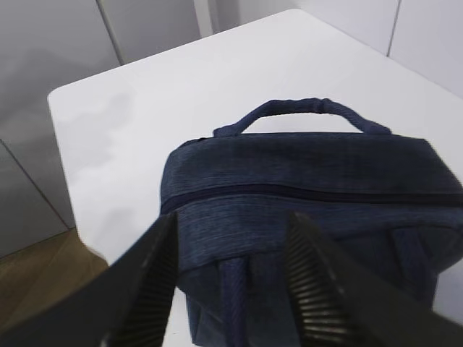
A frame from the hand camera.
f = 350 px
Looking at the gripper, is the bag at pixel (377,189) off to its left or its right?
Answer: Right.
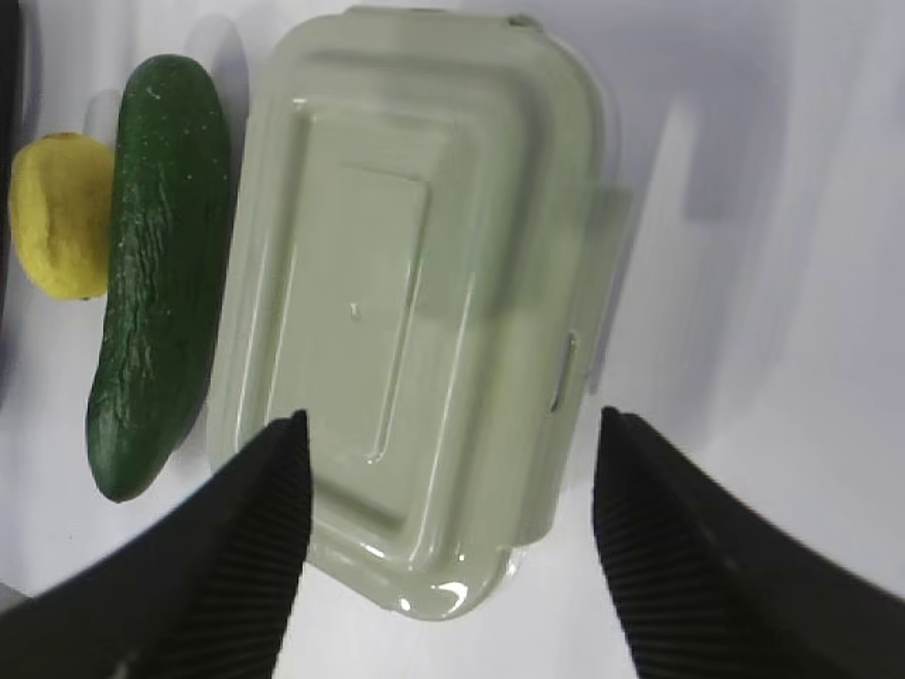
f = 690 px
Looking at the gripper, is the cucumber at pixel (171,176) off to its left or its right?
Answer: Left.
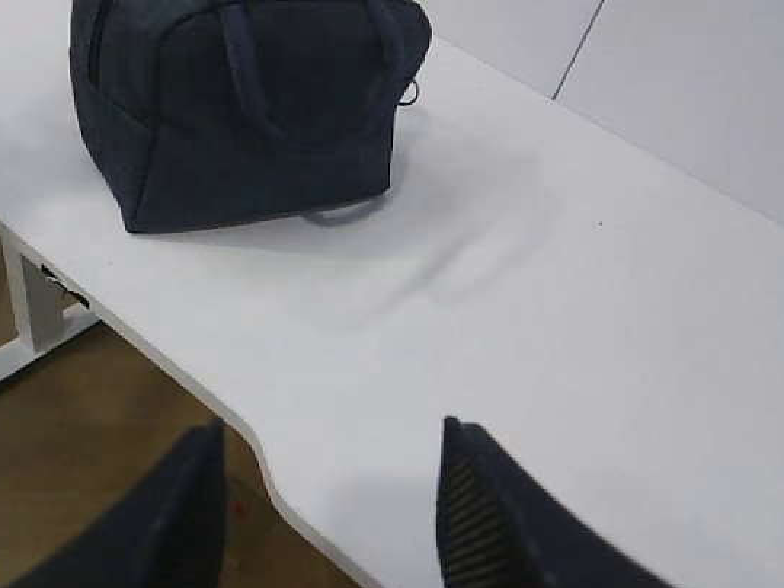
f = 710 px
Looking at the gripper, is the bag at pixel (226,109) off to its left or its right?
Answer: Left.
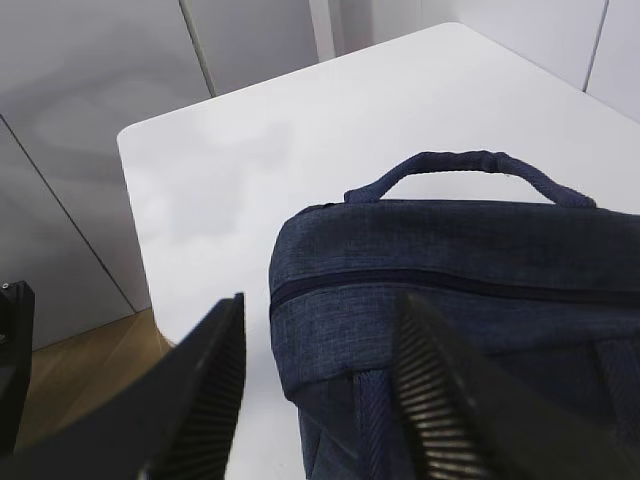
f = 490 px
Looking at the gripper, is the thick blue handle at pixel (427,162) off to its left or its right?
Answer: Right.
